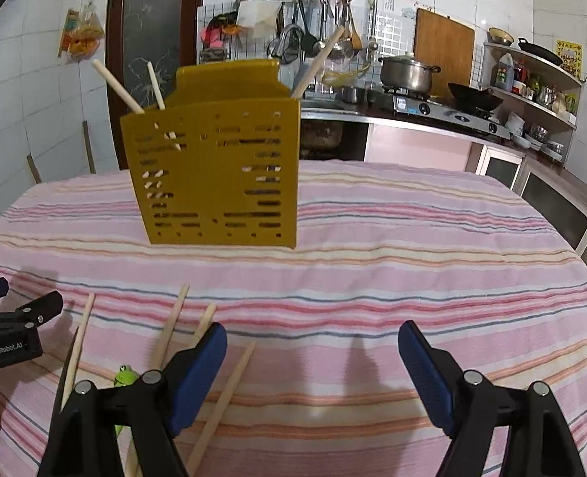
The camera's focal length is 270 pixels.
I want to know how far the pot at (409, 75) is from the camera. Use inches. 36.1 inches
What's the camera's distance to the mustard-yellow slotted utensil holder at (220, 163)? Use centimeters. 20.0 centimeters
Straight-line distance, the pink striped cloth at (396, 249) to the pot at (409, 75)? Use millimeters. 1075 millimeters
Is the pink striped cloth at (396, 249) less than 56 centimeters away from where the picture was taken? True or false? true
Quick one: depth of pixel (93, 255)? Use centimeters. 22.3 centimeters
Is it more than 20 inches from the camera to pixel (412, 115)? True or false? true
